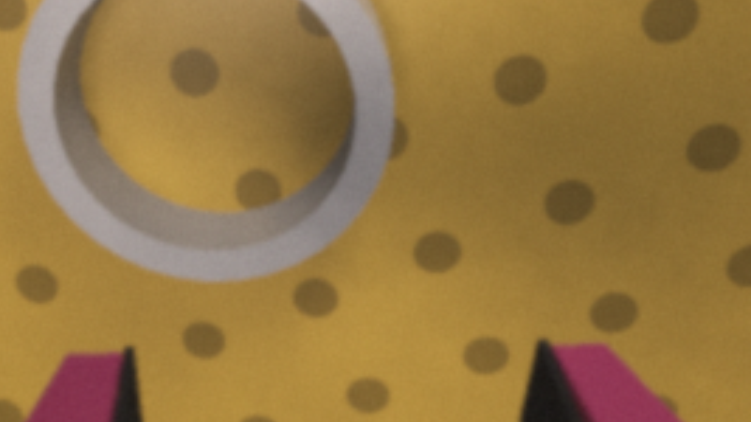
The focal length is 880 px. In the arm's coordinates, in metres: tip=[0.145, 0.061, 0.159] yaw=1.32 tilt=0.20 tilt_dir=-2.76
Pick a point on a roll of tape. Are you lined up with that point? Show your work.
Roll of tape: at (136, 206)
Going straight down, the gripper lands at: (344, 56)
Offset right in the picture ≈ -0.057 m
Offset up in the picture ≈ -0.040 m
Picture right, in the arm's axes = (cos(yaw), sin(yaw)) = (cos(1.32), sin(1.32)) = (0.248, 0.969)
Picture up, in the arm's axes = (-sin(yaw), cos(yaw)) = (-0.969, 0.248)
Move = offset right × picture right + offset up × picture up = -0.057 × (0.248, 0.969) + (-0.040) × (-0.969, 0.248) = (0.025, -0.065) m
Target = tip + move = (0.145, 0.061) + (0.025, -0.065) = (0.170, -0.004) m
Length of the move = √(0.025² + (-0.065)²) = 0.070 m
Lined up (within 0.02 m)? 0.070 ≥ 0.02, so no
